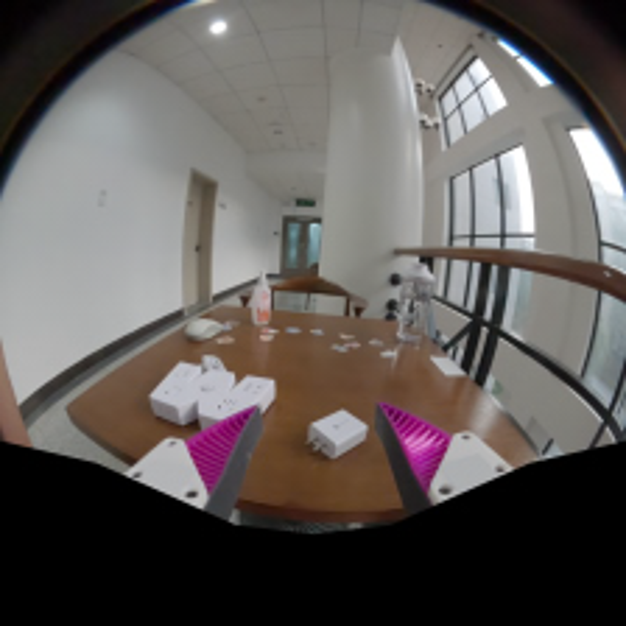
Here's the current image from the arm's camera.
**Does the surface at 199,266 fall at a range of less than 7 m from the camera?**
yes

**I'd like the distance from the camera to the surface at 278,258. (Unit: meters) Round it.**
7.19 m

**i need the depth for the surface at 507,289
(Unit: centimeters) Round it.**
48 cm

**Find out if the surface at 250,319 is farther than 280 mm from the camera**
yes

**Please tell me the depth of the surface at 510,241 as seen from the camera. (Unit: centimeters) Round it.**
328 cm

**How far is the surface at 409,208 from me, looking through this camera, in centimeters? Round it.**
156 cm

